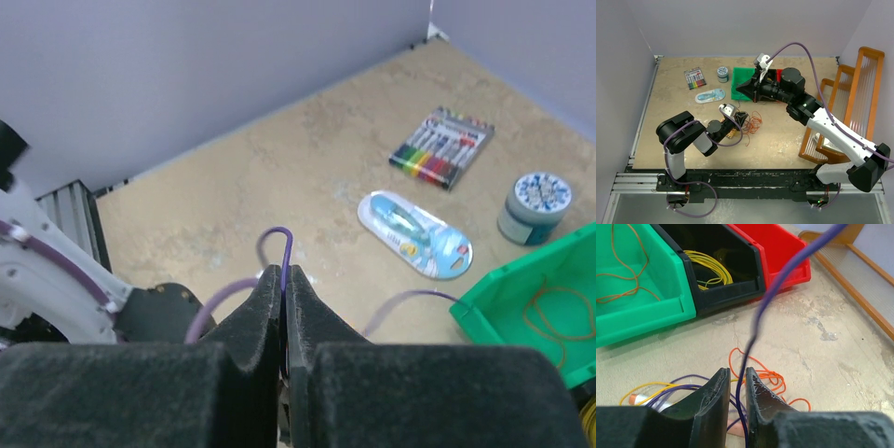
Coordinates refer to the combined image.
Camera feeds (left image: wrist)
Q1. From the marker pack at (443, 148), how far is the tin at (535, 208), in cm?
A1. ~18.3 centimetres

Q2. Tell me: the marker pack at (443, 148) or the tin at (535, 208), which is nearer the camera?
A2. The tin is nearer.

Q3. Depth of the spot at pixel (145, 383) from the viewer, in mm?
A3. I'd say 32 millimetres.

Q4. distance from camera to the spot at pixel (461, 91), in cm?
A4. It's roughly 68.9 centimetres from the lens.

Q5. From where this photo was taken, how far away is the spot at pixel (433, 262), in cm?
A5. I'd say 51.6 centimetres.

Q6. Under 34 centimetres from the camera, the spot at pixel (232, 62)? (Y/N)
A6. N

